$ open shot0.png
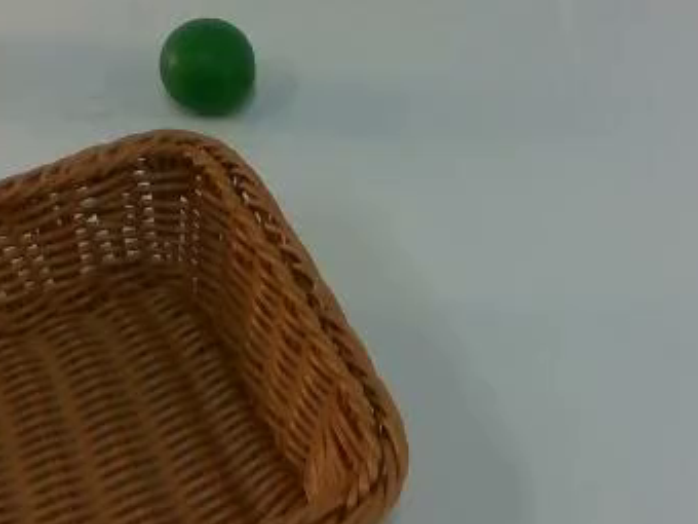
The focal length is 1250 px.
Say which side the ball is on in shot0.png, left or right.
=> left
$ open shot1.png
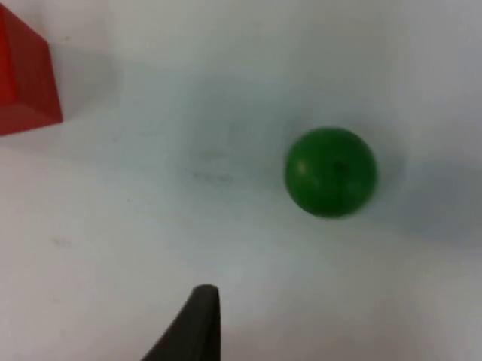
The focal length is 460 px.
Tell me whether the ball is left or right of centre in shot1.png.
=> right
